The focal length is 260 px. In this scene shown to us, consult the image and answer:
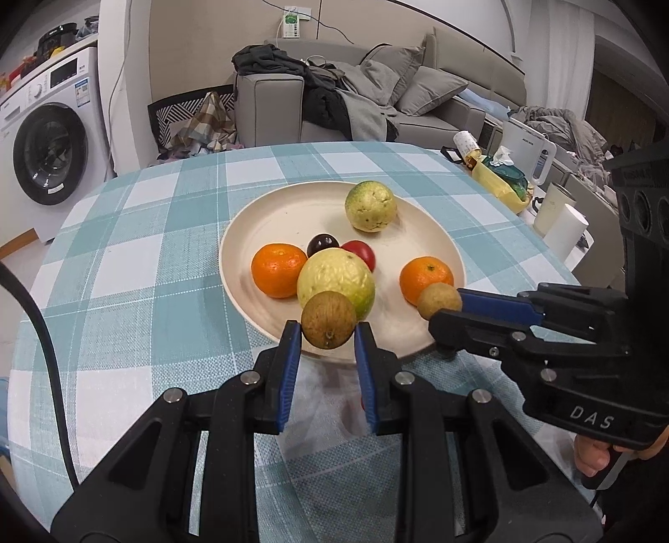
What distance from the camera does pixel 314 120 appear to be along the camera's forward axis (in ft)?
3.585

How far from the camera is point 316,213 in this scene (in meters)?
0.293

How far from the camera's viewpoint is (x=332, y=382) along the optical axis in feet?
0.541

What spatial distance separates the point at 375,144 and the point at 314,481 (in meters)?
0.573

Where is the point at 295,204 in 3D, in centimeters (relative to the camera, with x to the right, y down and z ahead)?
(-3.7, -6.7, 29.3)

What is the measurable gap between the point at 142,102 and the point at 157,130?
0.540 metres

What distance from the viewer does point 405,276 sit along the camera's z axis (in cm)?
20.6

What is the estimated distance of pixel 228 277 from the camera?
0.193 m

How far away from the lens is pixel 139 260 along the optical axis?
224 millimetres

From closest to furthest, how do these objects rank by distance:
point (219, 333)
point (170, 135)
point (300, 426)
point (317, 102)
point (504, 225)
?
point (300, 426) → point (219, 333) → point (504, 225) → point (317, 102) → point (170, 135)

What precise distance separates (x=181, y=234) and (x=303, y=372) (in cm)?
20.6

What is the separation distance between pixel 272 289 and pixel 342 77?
1618 mm

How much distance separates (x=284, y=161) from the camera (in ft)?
1.337

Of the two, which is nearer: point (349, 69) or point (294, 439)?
point (294, 439)

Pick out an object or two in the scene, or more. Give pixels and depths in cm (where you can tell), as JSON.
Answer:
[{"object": "round table", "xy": [125, 233], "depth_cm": 25.2}, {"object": "grey sofa", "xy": [426, 124], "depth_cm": 133.1}, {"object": "cream plate", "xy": [292, 209], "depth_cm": 28.9}, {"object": "small brown fruit", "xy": [329, 320], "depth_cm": 12.4}, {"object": "dark plum", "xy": [323, 244]}, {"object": "washing machine", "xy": [46, 145]}]

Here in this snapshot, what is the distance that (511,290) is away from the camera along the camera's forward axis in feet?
0.783

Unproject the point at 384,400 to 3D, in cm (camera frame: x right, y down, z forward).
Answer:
(1.8, 4.3, 7.1)

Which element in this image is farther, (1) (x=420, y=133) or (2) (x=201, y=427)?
(1) (x=420, y=133)
